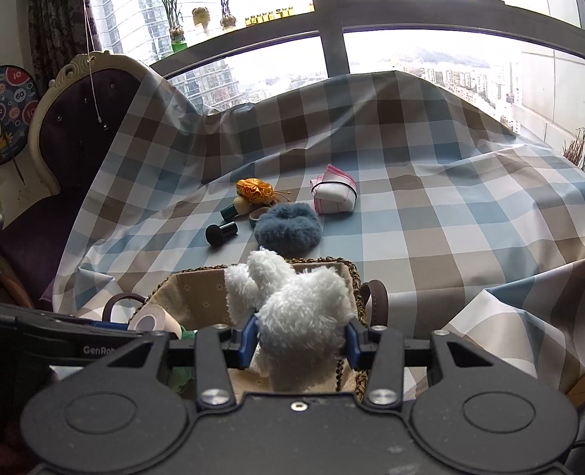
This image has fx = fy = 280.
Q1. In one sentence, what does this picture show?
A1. A black robotic gripper is at a fluffy white object over a basket, with several other small items lying on a checked cloth behind it.

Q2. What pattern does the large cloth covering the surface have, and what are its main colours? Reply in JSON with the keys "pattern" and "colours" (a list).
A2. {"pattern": "checked", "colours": ["blue", "brown", "white"]}

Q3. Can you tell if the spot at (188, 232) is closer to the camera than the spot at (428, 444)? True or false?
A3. false

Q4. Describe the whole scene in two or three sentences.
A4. A black gripper reaches in from the bottom of the view, with a fluffy white item between its fingers above a lined basket. Behind the basket, a fuzzy blue-grey item, a pink and white bundle and a few other small things rest on a checked cloth. A dark, ornate-framed chair stands on the left, and large windows at the back look out on city buildings.

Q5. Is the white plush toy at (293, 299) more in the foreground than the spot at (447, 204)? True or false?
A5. true

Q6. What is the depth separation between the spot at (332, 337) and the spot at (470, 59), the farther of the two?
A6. 0.589 m

